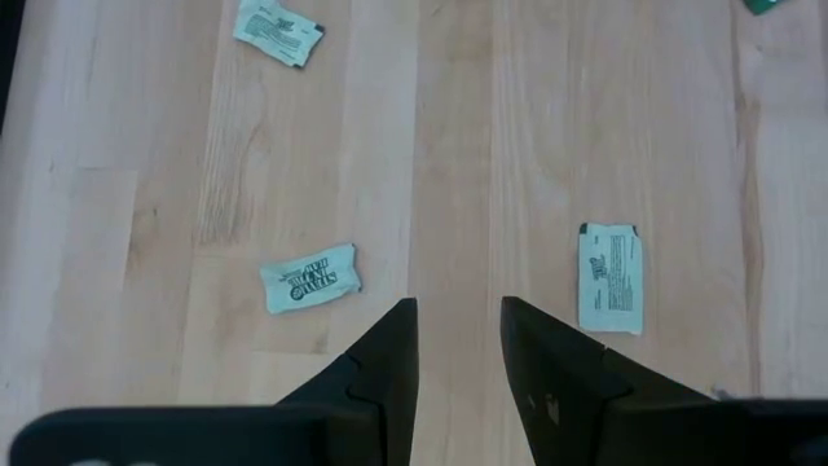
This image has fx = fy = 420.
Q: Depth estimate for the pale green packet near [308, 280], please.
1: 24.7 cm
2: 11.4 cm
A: 1
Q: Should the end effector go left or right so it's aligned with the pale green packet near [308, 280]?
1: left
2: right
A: 1
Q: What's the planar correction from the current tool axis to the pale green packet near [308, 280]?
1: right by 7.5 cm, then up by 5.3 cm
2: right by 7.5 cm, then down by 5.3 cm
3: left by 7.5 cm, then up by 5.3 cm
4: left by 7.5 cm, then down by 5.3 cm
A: 4
